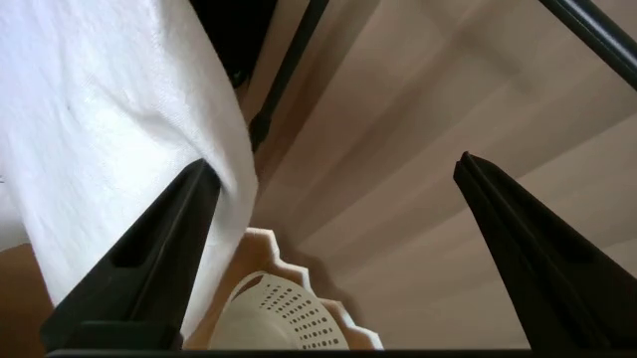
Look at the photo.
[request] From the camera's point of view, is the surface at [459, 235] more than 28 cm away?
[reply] yes
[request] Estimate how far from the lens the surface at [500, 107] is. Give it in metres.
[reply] Estimated at 0.518 m.
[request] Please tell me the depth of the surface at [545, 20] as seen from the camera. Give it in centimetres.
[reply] Estimated at 42.5 cm.
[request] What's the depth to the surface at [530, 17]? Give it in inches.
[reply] 17.0 in.
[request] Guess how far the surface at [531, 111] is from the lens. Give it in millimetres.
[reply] Close to 492 mm.
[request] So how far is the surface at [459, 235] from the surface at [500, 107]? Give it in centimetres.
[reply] Somewhere around 30.6 cm.
